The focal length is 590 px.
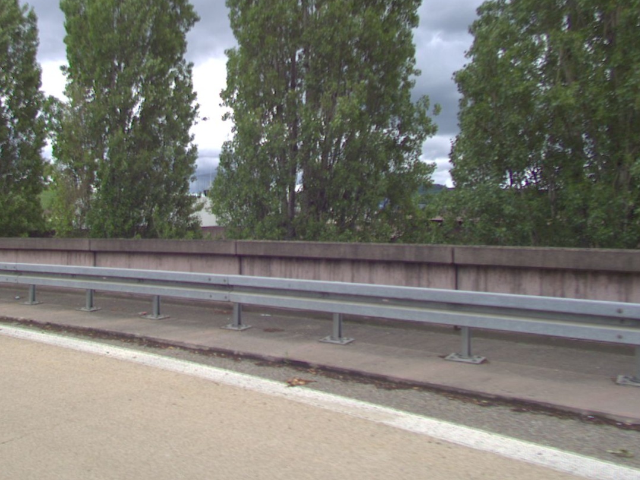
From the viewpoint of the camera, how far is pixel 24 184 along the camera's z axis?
26.0 metres

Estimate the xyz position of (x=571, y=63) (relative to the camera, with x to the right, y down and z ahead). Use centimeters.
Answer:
(465, -323, 1187)

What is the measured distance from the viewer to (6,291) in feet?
34.1

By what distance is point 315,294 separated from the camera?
20.3ft

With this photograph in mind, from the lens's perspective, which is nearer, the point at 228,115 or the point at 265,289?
the point at 265,289

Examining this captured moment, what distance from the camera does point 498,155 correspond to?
516 inches

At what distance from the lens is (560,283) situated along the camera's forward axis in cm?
637

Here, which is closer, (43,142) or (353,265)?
(353,265)

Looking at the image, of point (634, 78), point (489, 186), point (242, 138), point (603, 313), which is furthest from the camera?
point (242, 138)

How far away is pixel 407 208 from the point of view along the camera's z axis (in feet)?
64.2

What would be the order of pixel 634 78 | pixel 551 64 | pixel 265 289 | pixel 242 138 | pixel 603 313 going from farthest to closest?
pixel 242 138 > pixel 551 64 > pixel 634 78 > pixel 265 289 > pixel 603 313

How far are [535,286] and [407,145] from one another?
1368 cm

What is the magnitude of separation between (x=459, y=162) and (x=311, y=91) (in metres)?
6.14

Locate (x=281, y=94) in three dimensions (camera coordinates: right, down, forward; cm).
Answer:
(-118, -423, 1764)

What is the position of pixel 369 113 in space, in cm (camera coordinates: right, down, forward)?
(152, -385, 1891)

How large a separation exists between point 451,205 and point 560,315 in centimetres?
773

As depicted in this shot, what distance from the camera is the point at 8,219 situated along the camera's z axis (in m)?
25.2

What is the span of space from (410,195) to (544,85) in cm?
769

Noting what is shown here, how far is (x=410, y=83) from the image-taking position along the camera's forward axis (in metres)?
19.6

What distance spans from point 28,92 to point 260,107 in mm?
14810

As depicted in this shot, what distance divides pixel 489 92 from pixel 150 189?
13322mm

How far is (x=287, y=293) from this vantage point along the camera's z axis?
20.7ft

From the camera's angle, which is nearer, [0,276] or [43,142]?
[0,276]
